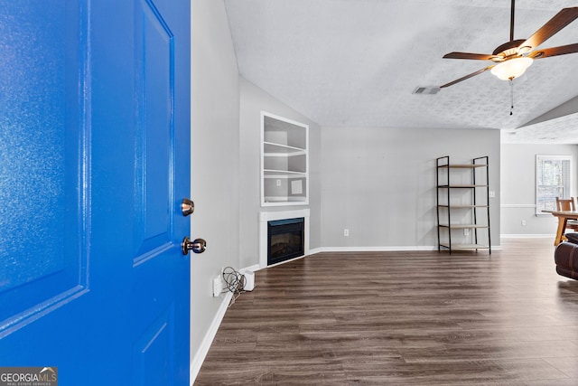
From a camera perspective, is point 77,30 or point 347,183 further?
point 347,183

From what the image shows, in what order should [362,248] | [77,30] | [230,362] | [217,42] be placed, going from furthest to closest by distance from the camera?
[362,248] > [217,42] > [230,362] > [77,30]

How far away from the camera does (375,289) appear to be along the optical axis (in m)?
3.06

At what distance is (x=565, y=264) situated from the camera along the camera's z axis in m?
3.25

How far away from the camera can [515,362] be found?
1.75 m

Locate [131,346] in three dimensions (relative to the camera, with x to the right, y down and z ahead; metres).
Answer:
(-0.32, 0.31, 0.55)

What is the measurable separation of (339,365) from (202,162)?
1.57 metres

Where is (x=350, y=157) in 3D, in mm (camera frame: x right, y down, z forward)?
(1223, -696, 5316)

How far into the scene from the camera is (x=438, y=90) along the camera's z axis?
409 cm

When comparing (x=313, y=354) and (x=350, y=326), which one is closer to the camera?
(x=313, y=354)

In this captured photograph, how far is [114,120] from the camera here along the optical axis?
1.60ft

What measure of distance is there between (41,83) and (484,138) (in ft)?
21.8

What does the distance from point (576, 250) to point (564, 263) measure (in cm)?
21

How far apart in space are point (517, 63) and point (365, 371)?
2770 millimetres

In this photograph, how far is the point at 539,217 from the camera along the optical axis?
22.3 feet

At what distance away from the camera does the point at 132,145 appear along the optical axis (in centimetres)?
56

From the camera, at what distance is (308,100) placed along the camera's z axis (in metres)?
4.30

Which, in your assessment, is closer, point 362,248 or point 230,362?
point 230,362

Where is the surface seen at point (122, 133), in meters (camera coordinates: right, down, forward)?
(-0.32, -0.11, 0.52)

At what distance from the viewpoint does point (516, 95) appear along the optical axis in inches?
167

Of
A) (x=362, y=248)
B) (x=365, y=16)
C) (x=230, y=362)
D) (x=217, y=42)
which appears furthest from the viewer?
(x=362, y=248)

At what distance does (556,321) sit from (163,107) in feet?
11.0

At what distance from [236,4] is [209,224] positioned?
2043 mm
